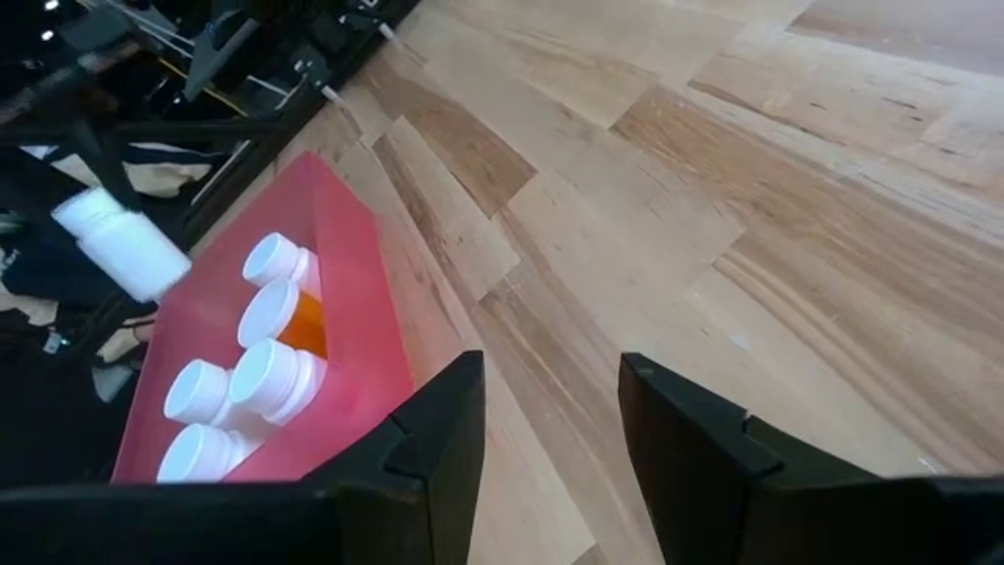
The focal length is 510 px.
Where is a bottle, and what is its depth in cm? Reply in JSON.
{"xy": [276, 382], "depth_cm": 25.3}
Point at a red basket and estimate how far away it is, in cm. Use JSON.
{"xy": [325, 229], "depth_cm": 31.7}
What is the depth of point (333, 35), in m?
0.64
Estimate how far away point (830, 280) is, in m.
0.19
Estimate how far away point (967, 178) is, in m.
0.18
